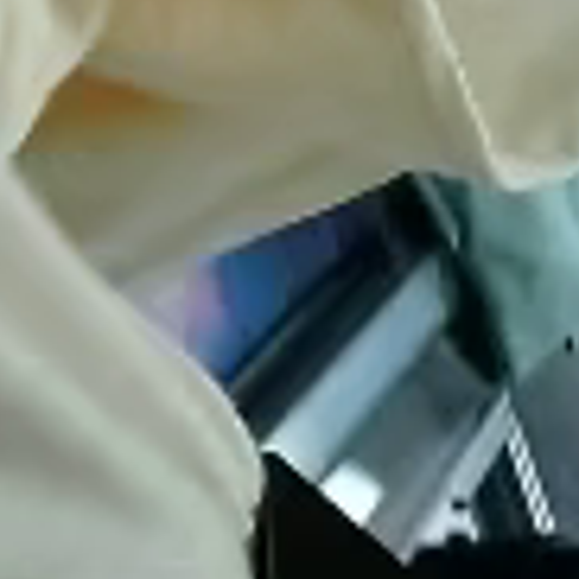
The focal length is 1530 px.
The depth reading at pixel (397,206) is 864 millimetres.
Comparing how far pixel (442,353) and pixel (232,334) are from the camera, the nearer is pixel (232,334).
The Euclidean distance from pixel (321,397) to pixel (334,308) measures 51 millimetres.
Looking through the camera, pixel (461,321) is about 913 millimetres away.
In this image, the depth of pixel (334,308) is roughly 791 millimetres.
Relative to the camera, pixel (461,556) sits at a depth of 763 millimetres.
